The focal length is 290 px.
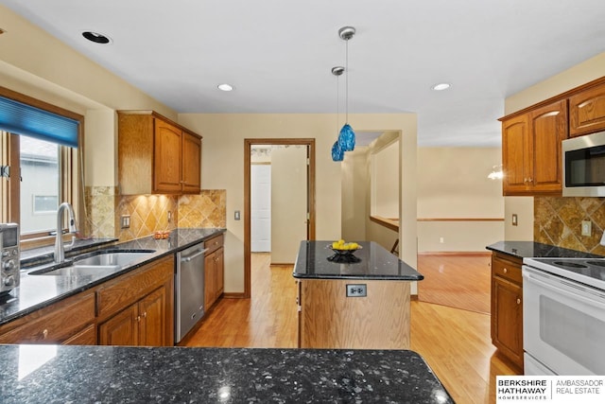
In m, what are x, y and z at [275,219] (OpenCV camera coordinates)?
(-0.52, 0.33, 5.52)

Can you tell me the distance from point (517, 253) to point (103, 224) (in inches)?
140

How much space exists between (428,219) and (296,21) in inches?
217

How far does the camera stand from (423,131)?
4770 millimetres

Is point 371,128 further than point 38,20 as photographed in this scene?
Yes

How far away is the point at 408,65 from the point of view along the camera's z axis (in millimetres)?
2420

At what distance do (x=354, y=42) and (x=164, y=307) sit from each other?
2.51 meters

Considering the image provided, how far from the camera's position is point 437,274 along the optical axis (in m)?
4.82

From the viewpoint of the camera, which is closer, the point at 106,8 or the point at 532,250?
the point at 106,8

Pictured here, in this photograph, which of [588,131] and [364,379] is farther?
[588,131]

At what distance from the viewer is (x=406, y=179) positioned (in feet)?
12.2

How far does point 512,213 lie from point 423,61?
2107 millimetres

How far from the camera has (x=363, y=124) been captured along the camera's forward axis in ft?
12.3

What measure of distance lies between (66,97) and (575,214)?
4304 mm

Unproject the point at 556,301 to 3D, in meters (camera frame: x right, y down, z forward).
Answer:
(1.57, 0.61, 1.76)

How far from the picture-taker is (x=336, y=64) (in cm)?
242

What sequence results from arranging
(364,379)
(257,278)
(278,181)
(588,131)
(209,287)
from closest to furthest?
(364,379) → (588,131) → (209,287) → (257,278) → (278,181)

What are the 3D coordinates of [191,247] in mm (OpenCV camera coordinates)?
(-1073, 438, 2752)

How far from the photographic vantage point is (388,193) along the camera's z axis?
19.4 ft

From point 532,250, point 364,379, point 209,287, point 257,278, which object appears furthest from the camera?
point 257,278

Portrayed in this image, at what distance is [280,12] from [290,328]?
2.72 meters

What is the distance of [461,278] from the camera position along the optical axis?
4.61m

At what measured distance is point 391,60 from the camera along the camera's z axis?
7.61 ft
